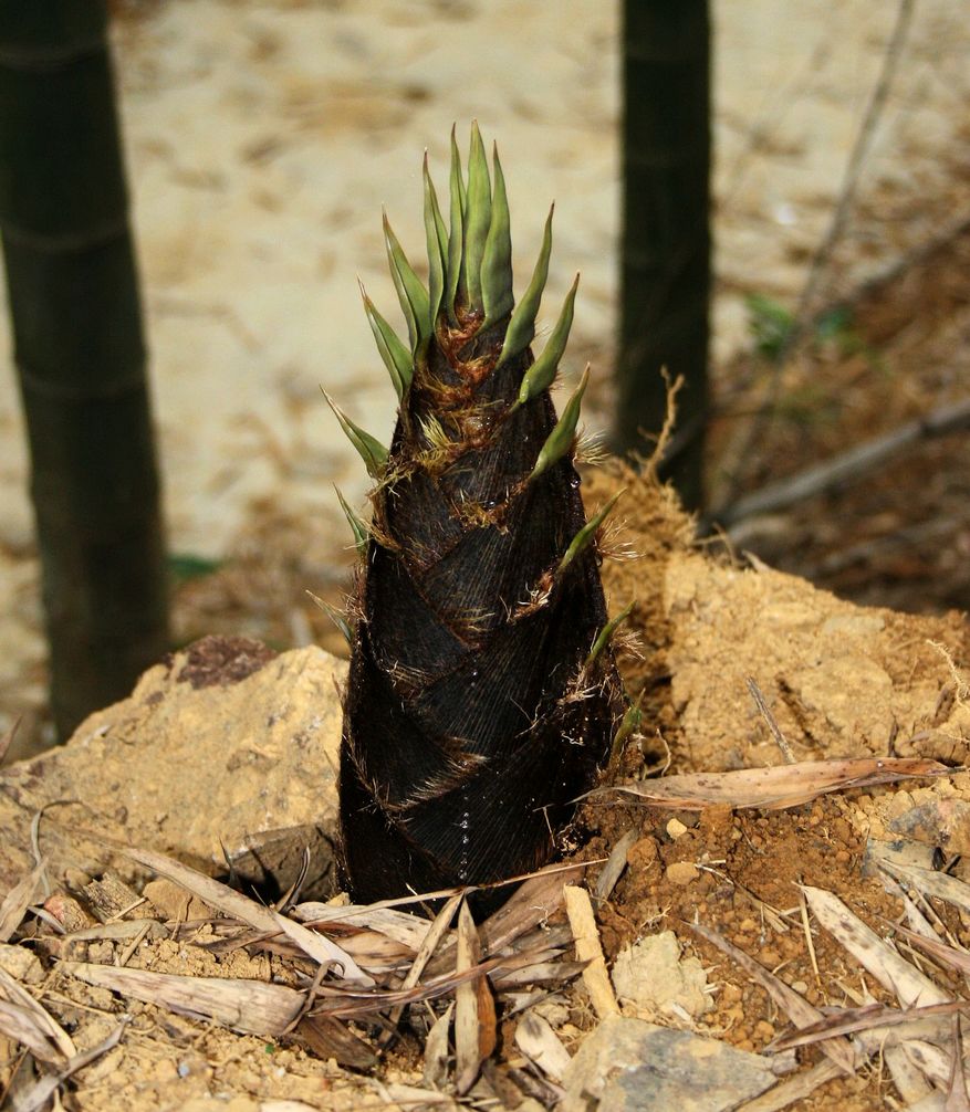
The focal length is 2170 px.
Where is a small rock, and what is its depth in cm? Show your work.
Position in the image: (660, 976)
Opposite edges: (616, 957), (710, 997)
Span in the image = √((710 − 616)² + (997 − 957)²) = 102 px
Actual span ≈ 3.5 cm
Distance = focal length × actual span / span in the image = 2170 × 3.5 / 102 = 74.5 cm
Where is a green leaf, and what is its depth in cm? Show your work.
Position in the image: (454, 230)
Opposite edges: (454, 128), (454, 324)
Span in the image = 324 − 128 = 196 px
Actual span ≈ 6.3 cm
Distance = focal length × actual span / span in the image = 2170 × 6.3 / 196 = 69.8 cm
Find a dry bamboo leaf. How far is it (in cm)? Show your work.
Position in the image: (775, 784)
Opposite edges: (595, 797), (952, 770)
Span in the image = √((952 − 595)² + (797 − 770)²) = 358 px
Actual span ≈ 13.1 cm
Distance = focal length × actual span / span in the image = 2170 × 13.1 / 358 = 79.4 cm
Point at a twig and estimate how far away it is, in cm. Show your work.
Position in the image: (770, 720)
Opposite edges: (748, 677), (793, 763)
Span in the image = √((793 − 748)² + (763 − 677)²) = 97 px
Actual span ≈ 3.7 cm
Distance = focal length × actual span / span in the image = 2170 × 3.7 / 97 = 82.8 cm
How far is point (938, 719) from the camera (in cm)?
83.2
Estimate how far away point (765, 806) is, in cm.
79.6
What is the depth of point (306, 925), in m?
0.792
